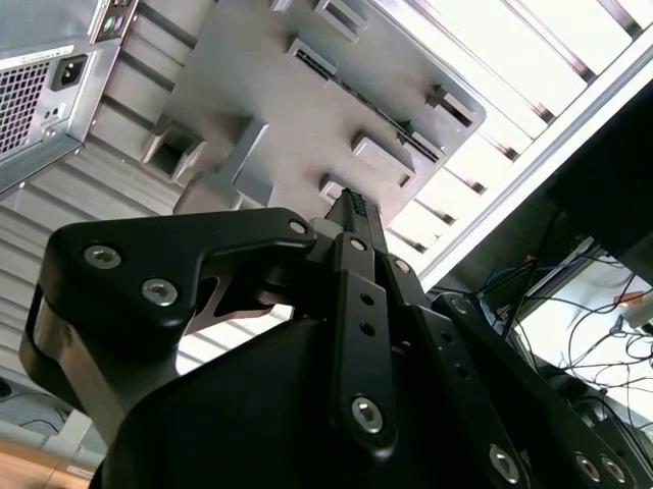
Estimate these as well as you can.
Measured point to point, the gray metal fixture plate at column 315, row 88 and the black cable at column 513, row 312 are 109 cm apart.
